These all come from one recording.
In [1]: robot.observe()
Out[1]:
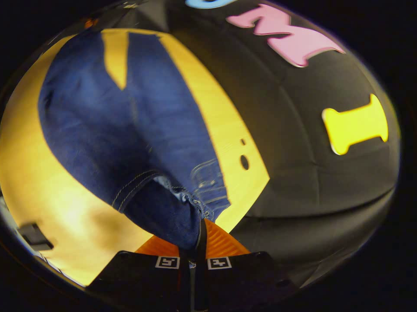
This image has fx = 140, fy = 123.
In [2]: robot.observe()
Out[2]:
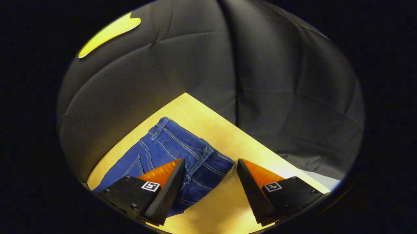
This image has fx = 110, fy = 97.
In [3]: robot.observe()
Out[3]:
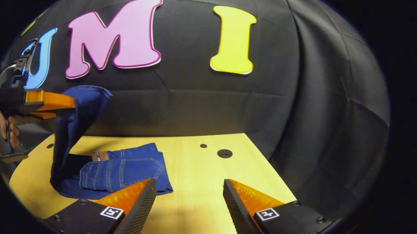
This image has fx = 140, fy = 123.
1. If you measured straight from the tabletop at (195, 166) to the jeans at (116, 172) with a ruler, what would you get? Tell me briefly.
It's about 0.232 m.
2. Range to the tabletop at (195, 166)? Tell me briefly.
Maybe 0.375 m.
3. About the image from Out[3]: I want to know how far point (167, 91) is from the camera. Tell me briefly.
Approximately 0.400 m.
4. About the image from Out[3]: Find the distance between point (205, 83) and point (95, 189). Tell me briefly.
That's roughly 0.465 m.
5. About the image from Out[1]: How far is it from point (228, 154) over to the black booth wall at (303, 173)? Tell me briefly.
The distance is about 0.299 m.
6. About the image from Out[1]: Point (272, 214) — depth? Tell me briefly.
Roughly 0.625 m from the viewpoint.
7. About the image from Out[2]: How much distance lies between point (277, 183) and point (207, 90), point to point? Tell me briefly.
Close to 0.350 m.
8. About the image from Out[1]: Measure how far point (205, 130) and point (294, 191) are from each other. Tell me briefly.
Just about 0.446 m.
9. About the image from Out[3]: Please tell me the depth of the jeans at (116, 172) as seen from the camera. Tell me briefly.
That's 0.263 m.
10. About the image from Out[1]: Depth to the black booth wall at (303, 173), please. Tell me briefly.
That's 0.423 m.
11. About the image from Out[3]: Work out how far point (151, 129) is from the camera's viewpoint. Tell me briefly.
It's 0.479 m away.
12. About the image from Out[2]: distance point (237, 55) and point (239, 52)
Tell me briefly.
~0.013 m
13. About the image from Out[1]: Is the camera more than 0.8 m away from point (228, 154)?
No.
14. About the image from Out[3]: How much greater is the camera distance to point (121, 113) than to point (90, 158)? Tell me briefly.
0.118 m farther.
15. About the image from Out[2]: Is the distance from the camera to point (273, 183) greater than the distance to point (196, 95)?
No.
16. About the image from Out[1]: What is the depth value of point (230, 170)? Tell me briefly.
Its depth is about 0.440 m.
